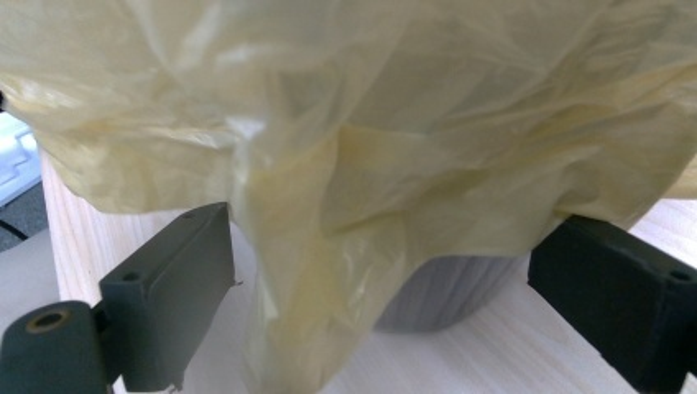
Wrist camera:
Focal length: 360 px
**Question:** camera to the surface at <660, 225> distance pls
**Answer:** Roughly 23.7 cm.

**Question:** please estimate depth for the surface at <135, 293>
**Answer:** Close to 6.2 cm.

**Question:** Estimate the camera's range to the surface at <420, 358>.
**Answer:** 19.7 cm, roughly.

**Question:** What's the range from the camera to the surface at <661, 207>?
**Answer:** Estimated at 24.6 cm.

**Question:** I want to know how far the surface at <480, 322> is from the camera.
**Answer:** Maybe 20.7 cm.

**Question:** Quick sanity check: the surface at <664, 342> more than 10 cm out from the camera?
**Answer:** No.

